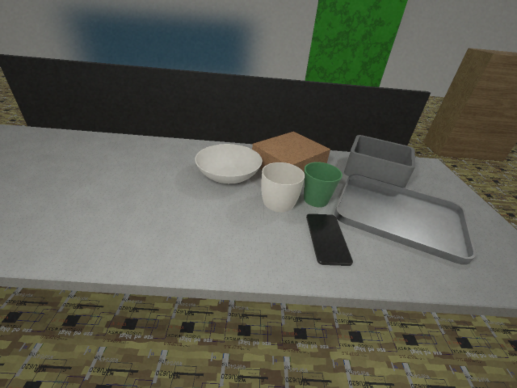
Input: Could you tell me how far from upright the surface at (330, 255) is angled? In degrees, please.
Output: About 90 degrees.
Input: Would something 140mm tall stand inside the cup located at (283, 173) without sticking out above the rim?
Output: No.
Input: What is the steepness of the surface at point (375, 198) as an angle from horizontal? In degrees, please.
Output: About 0 degrees.
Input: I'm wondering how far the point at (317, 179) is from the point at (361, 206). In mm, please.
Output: About 155mm.
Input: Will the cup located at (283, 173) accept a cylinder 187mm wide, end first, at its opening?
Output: No.
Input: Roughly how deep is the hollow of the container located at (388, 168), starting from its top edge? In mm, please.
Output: About 65mm.
